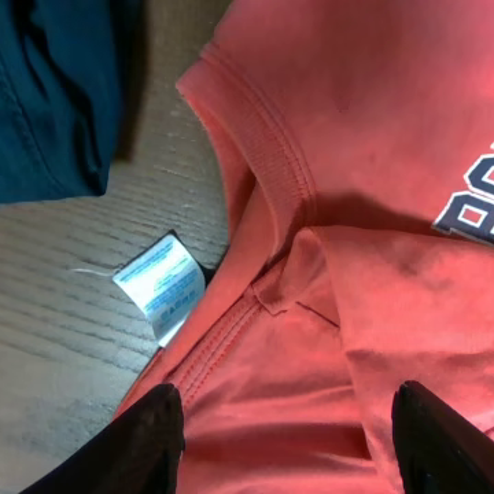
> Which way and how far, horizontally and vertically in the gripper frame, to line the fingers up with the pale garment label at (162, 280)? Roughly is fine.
The gripper should go 2 in left and 1 in down.
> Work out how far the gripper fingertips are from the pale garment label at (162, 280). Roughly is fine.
That's about 4 in.
